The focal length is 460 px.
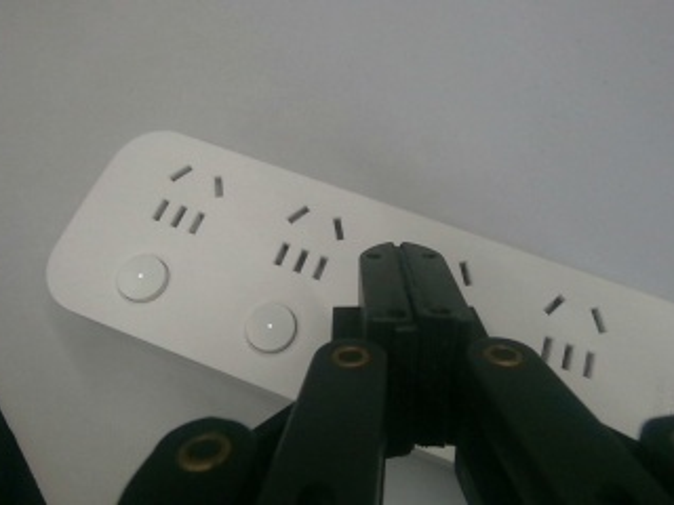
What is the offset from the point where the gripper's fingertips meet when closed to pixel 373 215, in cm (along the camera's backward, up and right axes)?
(-3.6, 1.8, 0.1)

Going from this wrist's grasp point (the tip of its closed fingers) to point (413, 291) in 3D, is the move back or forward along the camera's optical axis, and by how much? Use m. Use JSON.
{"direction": "back", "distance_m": 0.032}

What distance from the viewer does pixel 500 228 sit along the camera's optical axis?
18.1 cm

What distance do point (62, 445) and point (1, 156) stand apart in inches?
4.70

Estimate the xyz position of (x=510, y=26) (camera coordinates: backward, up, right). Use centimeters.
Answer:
(-22.1, 11.1, 8.5)

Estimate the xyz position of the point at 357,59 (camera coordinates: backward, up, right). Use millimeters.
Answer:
(-211, 89, 9)

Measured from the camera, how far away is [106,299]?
0.14 metres

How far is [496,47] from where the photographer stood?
8.49 inches

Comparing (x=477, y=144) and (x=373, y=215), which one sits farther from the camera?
(x=477, y=144)

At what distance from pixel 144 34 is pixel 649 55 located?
241mm

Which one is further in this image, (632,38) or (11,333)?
(632,38)

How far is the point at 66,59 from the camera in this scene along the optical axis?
0.21m

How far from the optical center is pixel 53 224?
0.18 m

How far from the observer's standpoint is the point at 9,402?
15.5cm

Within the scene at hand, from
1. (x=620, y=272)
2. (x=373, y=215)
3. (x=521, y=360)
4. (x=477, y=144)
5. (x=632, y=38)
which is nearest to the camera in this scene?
(x=521, y=360)

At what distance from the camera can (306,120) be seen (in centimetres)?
19.8

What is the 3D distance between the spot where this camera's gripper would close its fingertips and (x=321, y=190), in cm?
5.0

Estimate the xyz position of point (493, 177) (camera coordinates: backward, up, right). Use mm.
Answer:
(-190, 31, 66)

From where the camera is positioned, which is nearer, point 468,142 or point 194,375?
point 194,375

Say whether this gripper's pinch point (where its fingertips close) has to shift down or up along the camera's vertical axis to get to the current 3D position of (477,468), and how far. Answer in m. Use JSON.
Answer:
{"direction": "down", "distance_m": 0.024}

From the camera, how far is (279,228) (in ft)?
0.48

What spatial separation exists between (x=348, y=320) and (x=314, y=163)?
11.9 centimetres

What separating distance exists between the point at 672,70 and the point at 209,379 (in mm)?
248

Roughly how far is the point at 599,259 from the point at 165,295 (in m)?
0.16

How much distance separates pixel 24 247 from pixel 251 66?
0.394 ft

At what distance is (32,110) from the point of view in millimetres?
198

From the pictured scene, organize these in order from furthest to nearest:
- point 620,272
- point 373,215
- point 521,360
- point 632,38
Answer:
point 632,38
point 620,272
point 373,215
point 521,360
